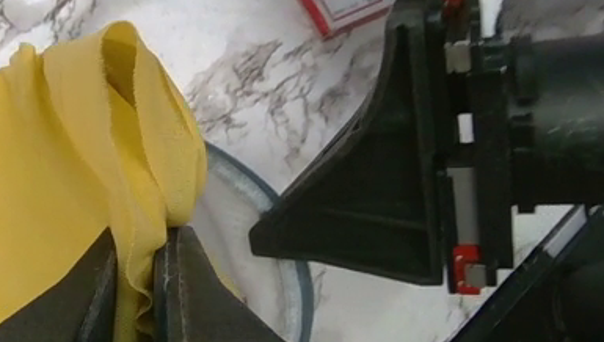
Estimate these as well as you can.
- Need depth of pixel column 462, row 312 from the camera.
Options: 0.440m | 1.588m | 0.836m | 3.014m
- 0.440m
- How far does the camera sit from pixel column 47, row 320?
Options: 0.151m | 0.086m
- 0.086m
- From this vantage point, how far off is pixel column 330, row 11?
Options: 0.444m | 0.959m | 2.072m | 4.476m
- 0.444m
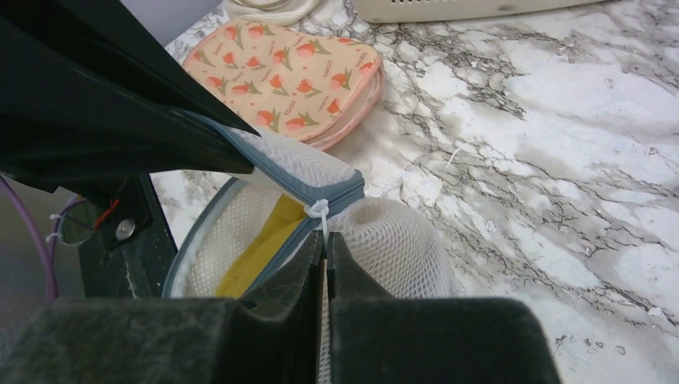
- Need depth of pixel column 580, row 366 from the camera.
Options: 0.117m | 0.168m | 0.241m
- 0.241m
- How far does the camera sit from pixel column 467, row 100?
Options: 0.769m | 0.367m
- 0.367m
- From this vantage point, how far off is pixel column 471, row 106?
Options: 0.744m | 0.362m
- 0.362m
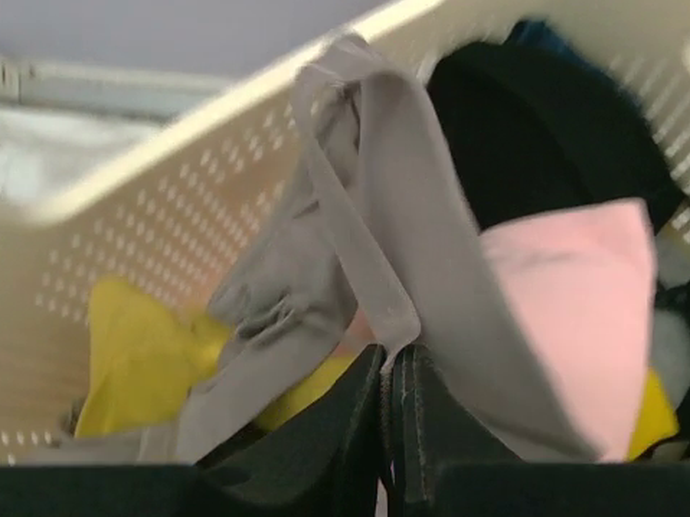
- Need depth of pixel column 404, row 180 from the camera.
Options: 0.075m | 0.163m | 0.035m | 0.352m
- 0.163m
- How far does the camera sit from pixel column 175, row 403?
Options: 0.700m | 0.396m | 0.224m
- 0.224m
- From this vantage point, how far off is pixel column 453, row 238?
Options: 0.154m | 0.072m
- 0.154m
